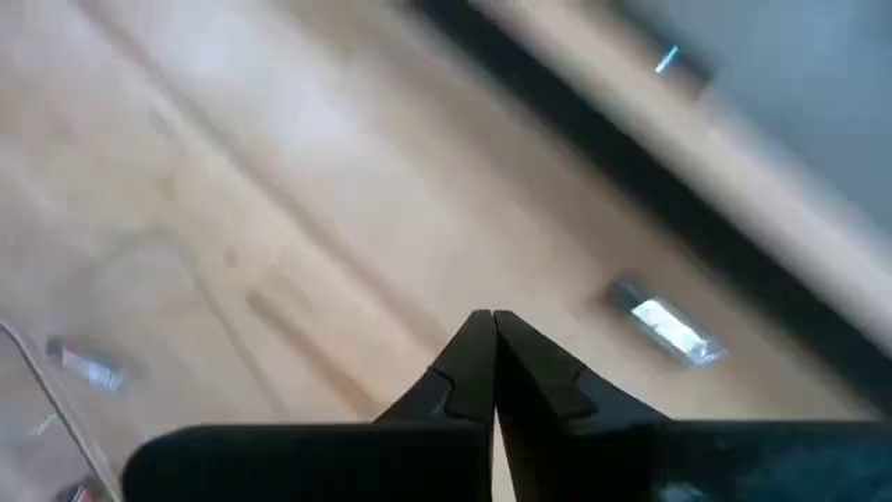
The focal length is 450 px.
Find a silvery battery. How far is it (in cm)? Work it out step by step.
Position in the image: (658, 318)
Opposite edges: (612, 283), (711, 360)
Apparent size = √((711 − 612)² + (360 − 283)²) = 125 px
Real size ≈ 4.6 cm
Distance = focal length × real size / apparent size = 450 × 4.6 / 125 = 16.6 cm
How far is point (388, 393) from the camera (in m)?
0.193
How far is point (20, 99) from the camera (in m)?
0.221
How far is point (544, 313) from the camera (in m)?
0.178
